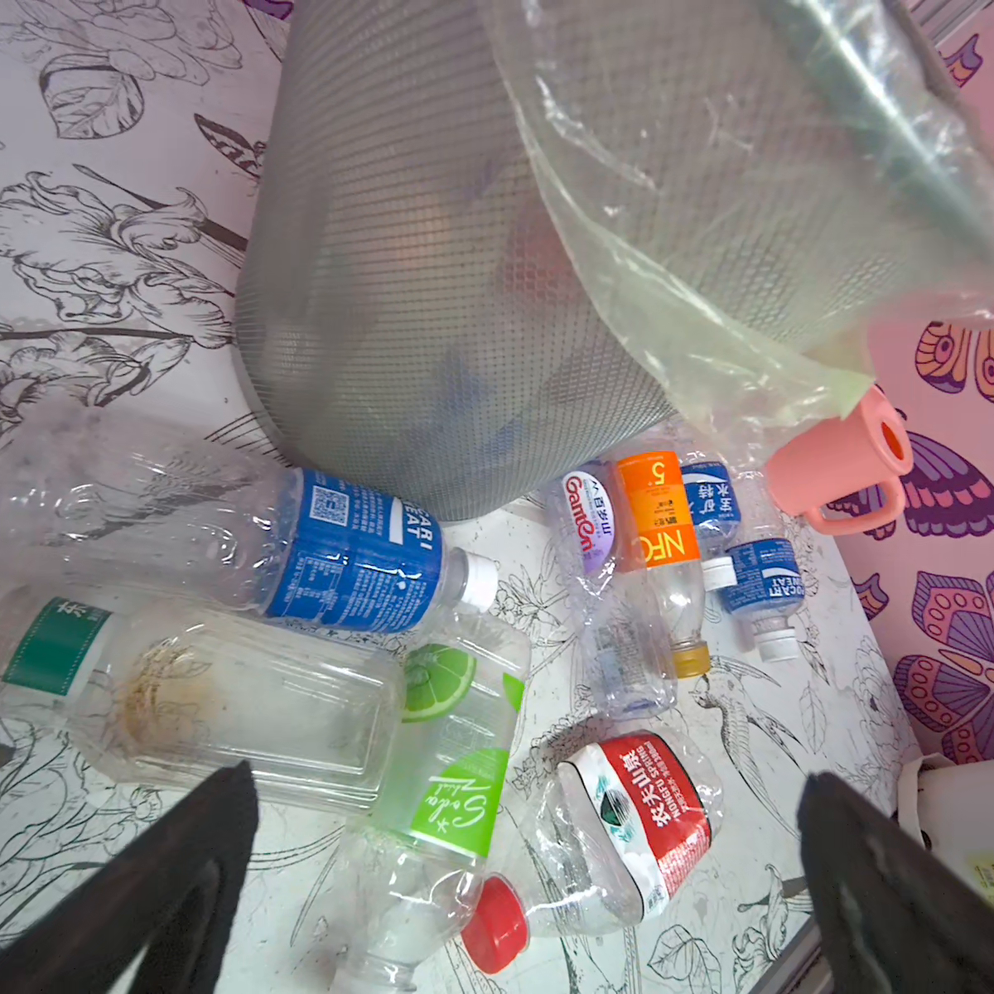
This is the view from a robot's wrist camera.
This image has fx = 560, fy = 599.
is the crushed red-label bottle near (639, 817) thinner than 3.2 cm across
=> no
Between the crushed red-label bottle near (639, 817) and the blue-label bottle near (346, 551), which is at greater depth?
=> the crushed red-label bottle
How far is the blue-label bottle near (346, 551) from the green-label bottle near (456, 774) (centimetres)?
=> about 10.3 cm
